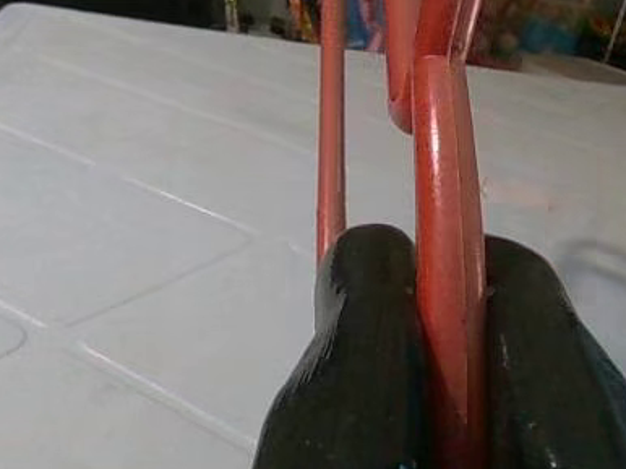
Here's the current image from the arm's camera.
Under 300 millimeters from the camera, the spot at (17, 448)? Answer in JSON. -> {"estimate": true}
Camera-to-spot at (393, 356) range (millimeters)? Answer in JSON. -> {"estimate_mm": 64}
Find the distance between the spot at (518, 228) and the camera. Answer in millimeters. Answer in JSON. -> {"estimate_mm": 377}
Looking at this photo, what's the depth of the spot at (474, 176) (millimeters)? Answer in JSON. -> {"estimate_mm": 80}
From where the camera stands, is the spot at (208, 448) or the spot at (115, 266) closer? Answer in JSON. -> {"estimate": "spot at (208, 448)"}
